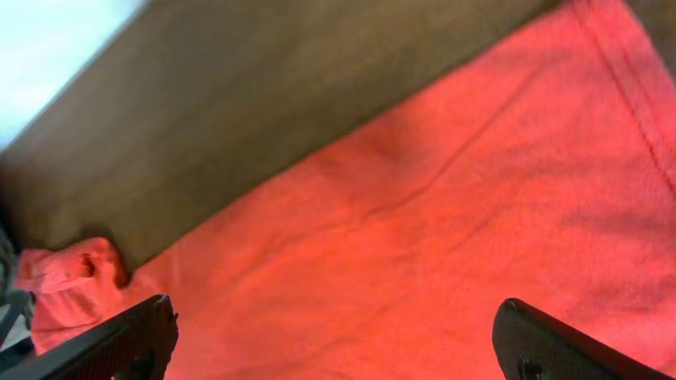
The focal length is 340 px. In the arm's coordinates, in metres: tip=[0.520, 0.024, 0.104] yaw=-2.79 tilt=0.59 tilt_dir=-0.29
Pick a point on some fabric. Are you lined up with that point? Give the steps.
Fabric: pixel (489, 198)
Spot straight below the gripper: (429, 235)
Offset right in the image: about 0.030 m
Offset up in the image: about 0.023 m
Image right, in the arm's axes = (cos(yaw), sin(yaw)) = (cos(-2.79), sin(-2.79)) = (-0.939, -0.344)
Image up, in the arm's axes = (-sin(yaw), cos(yaw)) = (0.344, -0.939)
Move = offset right * image right + offset up * image up = 0.030 * (-0.939, -0.344) + 0.023 * (0.344, -0.939) = (-0.020, -0.032) m
New position = tip + move = (0.520, 0.024) + (-0.020, -0.032) = (0.500, -0.008) m
Distance to move = sqrt((-0.020)^2 + (-0.032)^2) = 0.038 m
Lined up (within 0.02 m)? 0.038 >= 0.02, so no
